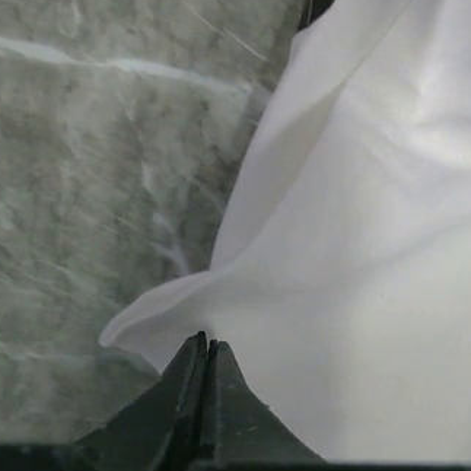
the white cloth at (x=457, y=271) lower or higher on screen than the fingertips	higher
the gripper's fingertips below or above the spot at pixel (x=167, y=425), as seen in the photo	above
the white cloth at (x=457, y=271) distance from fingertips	8.6 centimetres
